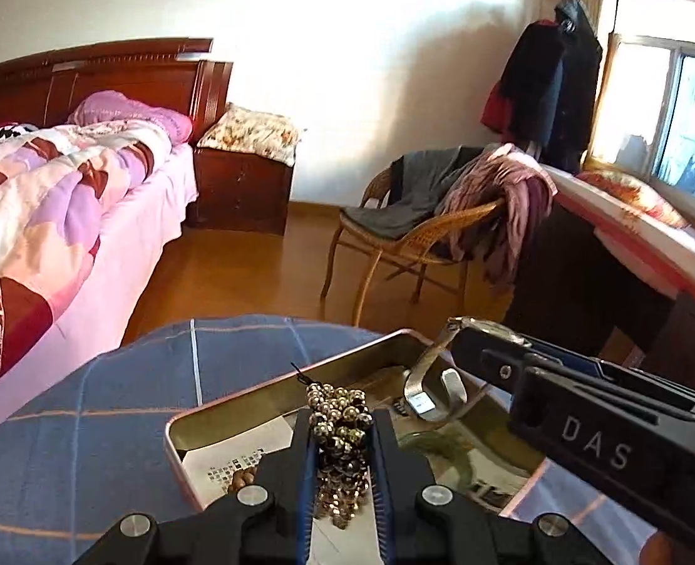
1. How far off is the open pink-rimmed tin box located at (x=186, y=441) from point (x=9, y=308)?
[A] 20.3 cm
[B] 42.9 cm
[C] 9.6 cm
[B]
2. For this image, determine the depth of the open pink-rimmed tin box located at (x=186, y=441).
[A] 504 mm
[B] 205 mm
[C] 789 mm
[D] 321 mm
[B]
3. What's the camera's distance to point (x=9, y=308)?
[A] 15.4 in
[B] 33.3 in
[A]
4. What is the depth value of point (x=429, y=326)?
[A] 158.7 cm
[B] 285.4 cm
[A]
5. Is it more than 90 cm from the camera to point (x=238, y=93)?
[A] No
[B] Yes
[B]
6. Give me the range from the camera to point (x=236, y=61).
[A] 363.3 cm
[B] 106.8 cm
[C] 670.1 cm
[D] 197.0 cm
[D]
